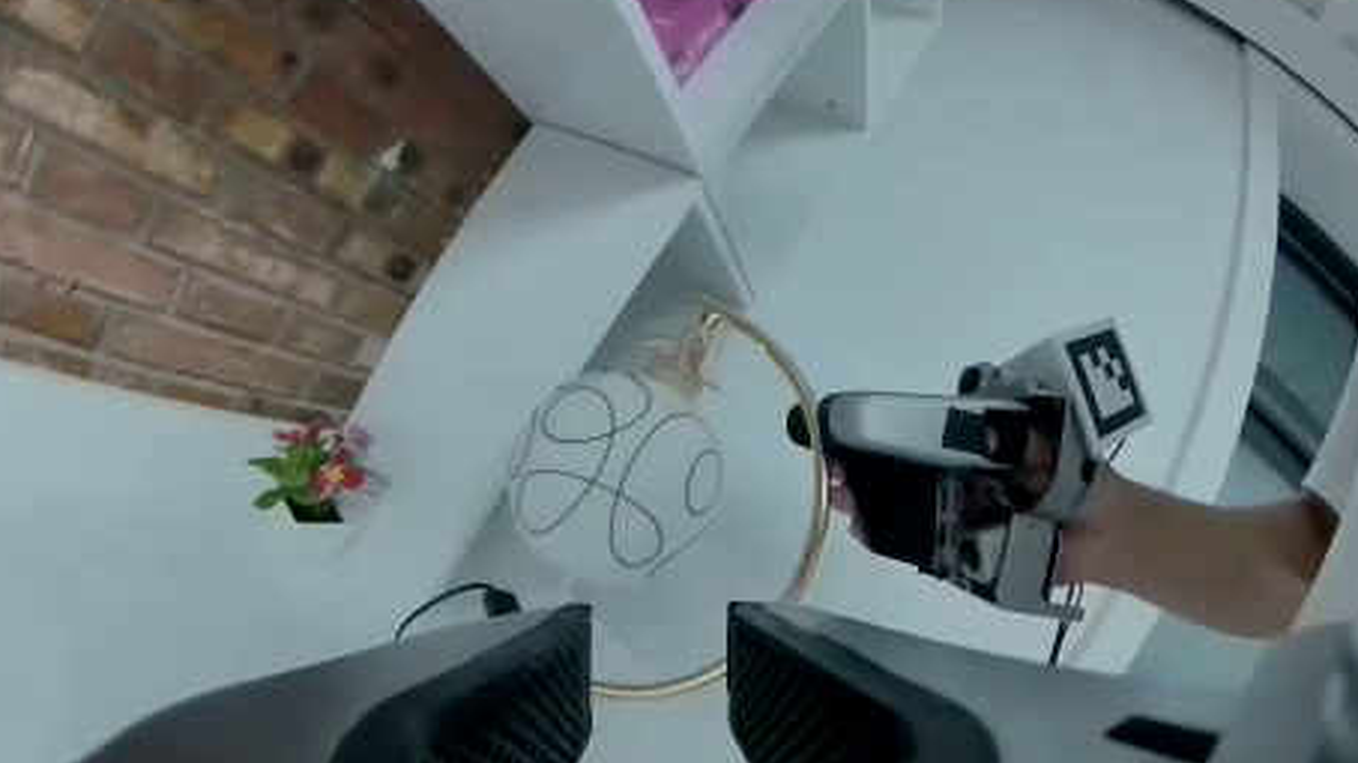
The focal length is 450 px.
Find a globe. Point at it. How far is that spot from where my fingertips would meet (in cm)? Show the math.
Where the fingertips would meet: pixel (691, 590), depth: about 11.0 cm
Globe: pixel (620, 477), depth: about 22.1 cm
Ahead = object depth - fingertip depth = 22.1 - 11.0 = 11.1 cm
Right of the fingertips: about -2.8 cm
Down from the fingertips: about -0.6 cm
Total distance = sqrt(ahead^2 + right^2 + down^2) = sqrt(11.1^2 + (-2.8)^2 + (-0.6)^2) = 11.5 cm
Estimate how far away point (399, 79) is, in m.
0.387
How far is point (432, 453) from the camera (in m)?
0.403
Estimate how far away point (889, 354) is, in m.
0.712
